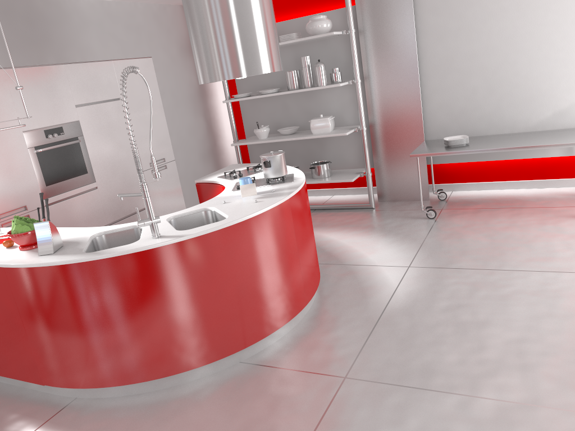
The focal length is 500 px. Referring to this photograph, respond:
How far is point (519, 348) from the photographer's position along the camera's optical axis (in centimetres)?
273

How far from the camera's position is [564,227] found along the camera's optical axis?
14.0 ft

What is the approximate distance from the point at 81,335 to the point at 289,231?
4.46 feet

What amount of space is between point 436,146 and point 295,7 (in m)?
2.47

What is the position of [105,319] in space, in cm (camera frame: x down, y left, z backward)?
(56, 99, -272)

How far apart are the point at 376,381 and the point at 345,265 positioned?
5.42ft

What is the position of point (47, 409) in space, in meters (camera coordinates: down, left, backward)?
(1.13, 1.39, -2.89)

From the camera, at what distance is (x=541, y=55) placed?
476 centimetres

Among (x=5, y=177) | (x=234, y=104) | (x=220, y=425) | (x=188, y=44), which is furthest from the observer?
(x=234, y=104)

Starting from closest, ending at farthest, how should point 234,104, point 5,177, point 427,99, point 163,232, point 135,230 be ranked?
point 163,232 → point 135,230 → point 5,177 → point 427,99 → point 234,104

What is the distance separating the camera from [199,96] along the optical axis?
20.6 feet

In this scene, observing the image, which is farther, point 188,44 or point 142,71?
point 188,44

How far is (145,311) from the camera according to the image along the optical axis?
2.72m

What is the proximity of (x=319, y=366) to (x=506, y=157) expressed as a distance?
3.46 meters

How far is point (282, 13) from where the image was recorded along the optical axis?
6.06 meters

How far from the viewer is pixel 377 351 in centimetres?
292

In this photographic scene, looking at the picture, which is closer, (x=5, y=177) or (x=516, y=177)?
(x=5, y=177)

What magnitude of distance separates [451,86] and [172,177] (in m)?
3.24

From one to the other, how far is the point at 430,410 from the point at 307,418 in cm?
60

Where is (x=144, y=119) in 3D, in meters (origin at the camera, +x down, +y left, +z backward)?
(-1.05, 1.56, -5.42)

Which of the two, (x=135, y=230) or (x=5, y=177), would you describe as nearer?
(x=135, y=230)

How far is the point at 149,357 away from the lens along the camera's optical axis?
9.17 ft

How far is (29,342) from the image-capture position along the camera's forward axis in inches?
114
